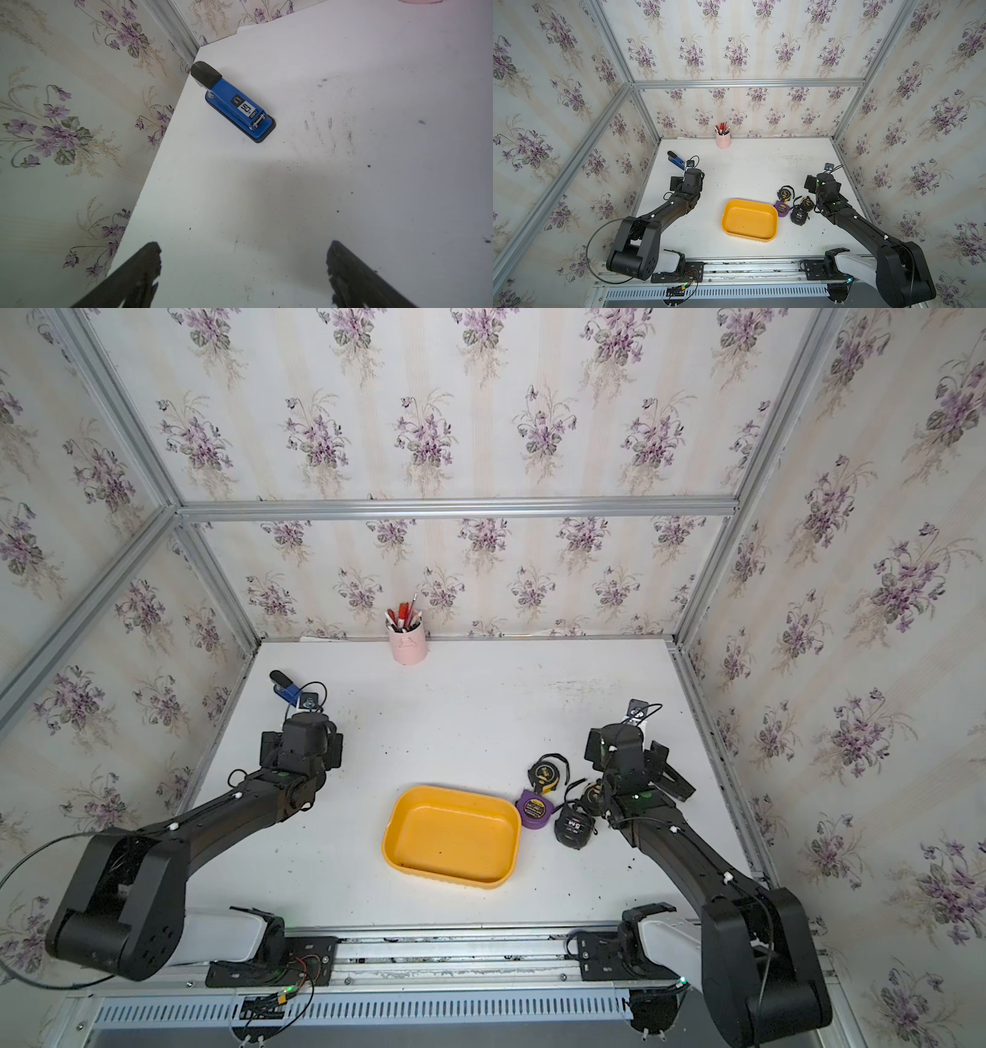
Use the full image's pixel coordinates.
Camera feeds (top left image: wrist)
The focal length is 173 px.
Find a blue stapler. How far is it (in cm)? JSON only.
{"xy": [234, 107], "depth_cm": 21.0}
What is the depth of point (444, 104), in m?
0.155
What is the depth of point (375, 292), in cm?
6.2
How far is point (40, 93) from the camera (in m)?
0.229
